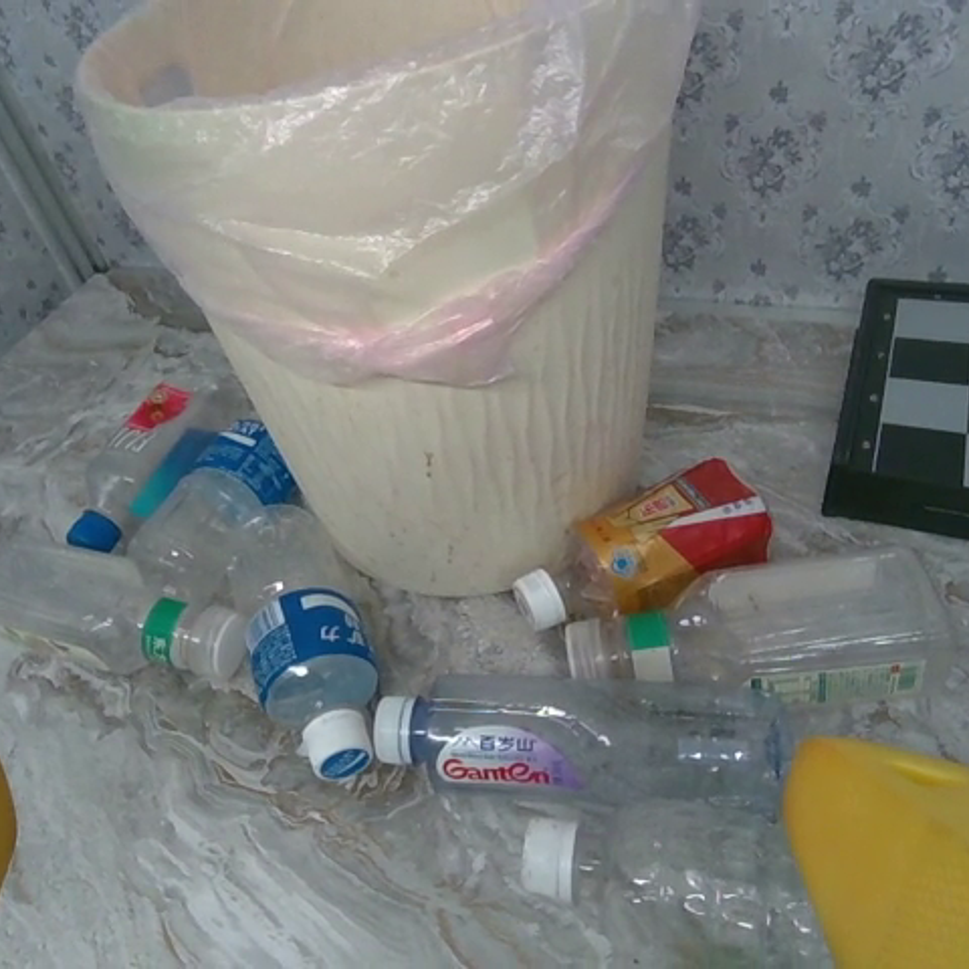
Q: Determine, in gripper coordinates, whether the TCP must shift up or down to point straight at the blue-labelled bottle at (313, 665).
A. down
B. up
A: A
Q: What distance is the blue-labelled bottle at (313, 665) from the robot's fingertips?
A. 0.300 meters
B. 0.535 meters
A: A
